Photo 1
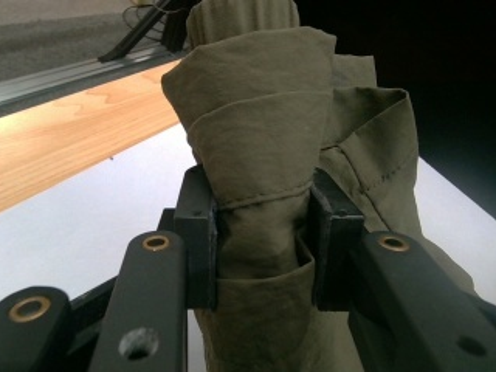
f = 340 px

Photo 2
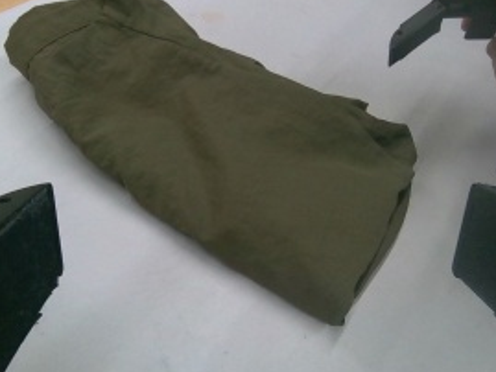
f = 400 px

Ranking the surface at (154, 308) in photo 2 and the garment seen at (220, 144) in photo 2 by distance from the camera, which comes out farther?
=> It's the garment seen at (220, 144) in photo 2.
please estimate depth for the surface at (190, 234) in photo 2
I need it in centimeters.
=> 23.8 cm from the camera.
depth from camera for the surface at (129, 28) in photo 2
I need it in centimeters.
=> It's 29.0 cm away.
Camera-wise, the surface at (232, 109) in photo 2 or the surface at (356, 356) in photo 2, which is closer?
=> The surface at (356, 356) in photo 2 is nearer the lens.
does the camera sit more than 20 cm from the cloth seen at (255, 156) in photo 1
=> No
